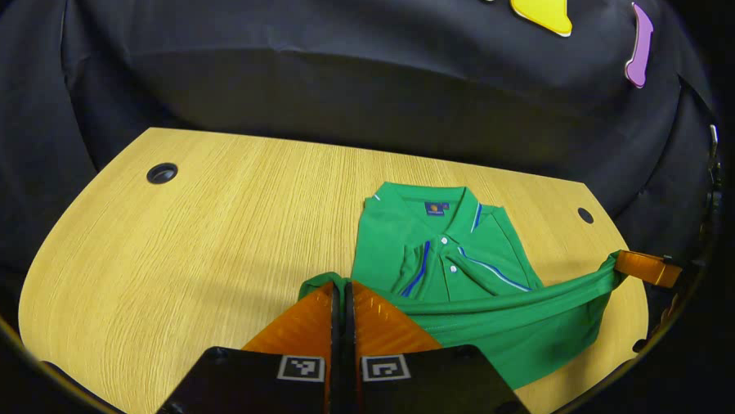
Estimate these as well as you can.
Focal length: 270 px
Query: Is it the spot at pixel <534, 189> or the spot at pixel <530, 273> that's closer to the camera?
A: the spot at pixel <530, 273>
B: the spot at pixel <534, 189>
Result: A
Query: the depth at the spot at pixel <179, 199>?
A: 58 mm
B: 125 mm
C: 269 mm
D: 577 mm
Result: C
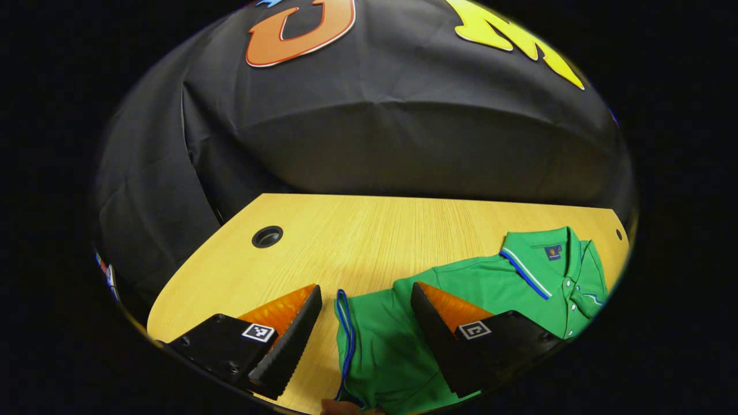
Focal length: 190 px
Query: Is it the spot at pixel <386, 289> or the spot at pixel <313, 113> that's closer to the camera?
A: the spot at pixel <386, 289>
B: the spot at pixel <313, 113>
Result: A
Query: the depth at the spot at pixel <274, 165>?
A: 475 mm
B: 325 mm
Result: B
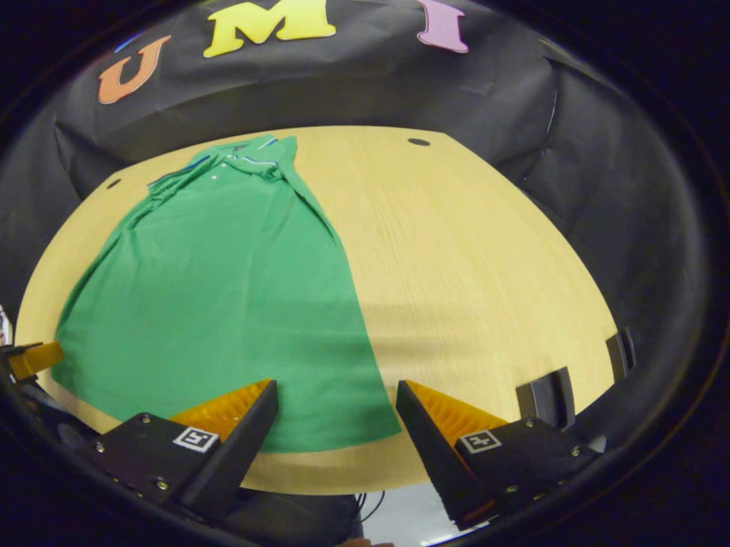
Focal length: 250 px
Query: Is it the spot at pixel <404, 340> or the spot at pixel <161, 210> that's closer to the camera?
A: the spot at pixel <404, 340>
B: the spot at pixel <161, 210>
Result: A
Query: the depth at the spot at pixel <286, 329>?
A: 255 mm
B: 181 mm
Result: B
